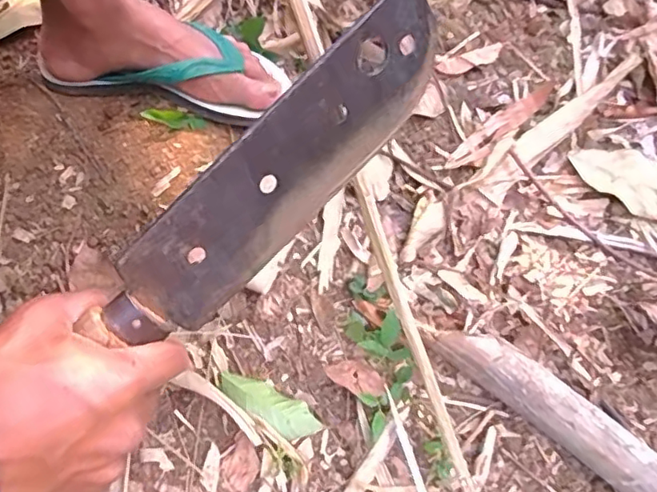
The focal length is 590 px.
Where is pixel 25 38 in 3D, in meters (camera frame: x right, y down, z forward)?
(-0.317, -0.217, 0.584)

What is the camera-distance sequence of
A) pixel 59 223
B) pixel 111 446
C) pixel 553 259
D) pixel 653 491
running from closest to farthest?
pixel 111 446
pixel 653 491
pixel 59 223
pixel 553 259

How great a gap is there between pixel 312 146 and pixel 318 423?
235 mm

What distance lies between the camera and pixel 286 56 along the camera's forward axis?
1.986 ft

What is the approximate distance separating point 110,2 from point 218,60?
4.10 inches

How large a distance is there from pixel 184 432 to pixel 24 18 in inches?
17.89

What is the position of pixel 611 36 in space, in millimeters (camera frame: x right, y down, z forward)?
(296, -221, 646)

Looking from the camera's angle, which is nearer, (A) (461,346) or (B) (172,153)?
(A) (461,346)

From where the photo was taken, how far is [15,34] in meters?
0.584

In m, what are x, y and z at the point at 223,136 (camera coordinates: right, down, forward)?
(-0.100, -0.104, 0.547)

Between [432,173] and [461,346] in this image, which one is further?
[432,173]

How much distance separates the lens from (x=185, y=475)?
1.425 feet

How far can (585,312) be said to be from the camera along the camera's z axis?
526mm

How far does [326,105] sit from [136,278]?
0.132 meters

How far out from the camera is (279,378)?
18.90 inches

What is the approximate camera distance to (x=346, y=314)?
50.4 cm

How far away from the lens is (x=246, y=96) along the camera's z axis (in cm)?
52.7

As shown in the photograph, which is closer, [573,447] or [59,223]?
[573,447]

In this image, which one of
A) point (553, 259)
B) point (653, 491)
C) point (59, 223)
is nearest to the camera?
point (653, 491)

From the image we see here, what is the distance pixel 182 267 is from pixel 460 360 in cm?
25.9

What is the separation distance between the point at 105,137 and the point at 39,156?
6.2 centimetres

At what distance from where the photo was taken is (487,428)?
18.47 inches

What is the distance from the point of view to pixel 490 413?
1.571ft
